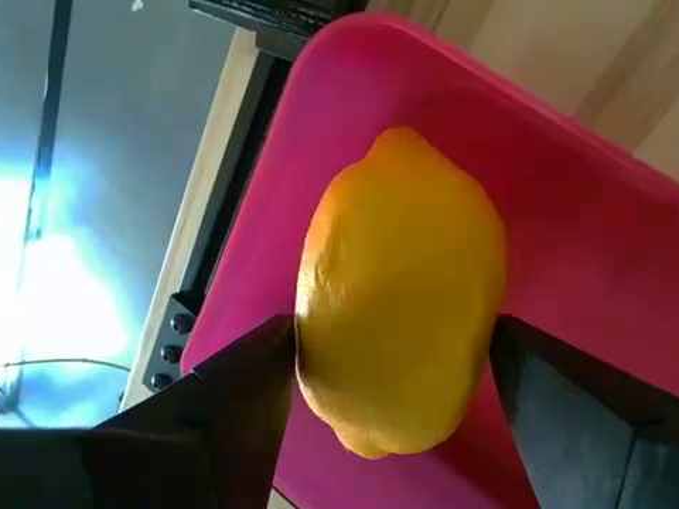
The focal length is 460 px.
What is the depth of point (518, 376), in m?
0.090
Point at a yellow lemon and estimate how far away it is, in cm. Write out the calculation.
Location: (399, 289)
Edge pixels: (356, 454), (435, 147)
Apparent size = √((435 − 356)² + (454 − 147)²) = 317 px
Real size ≈ 6.7 cm
Distance = focal length × real size ÷ apparent size = 460 × 6.7 ÷ 317 = 9.7 cm
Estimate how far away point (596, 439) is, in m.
0.067
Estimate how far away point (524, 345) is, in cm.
8.7
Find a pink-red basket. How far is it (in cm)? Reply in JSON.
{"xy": [637, 198], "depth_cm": 11.3}
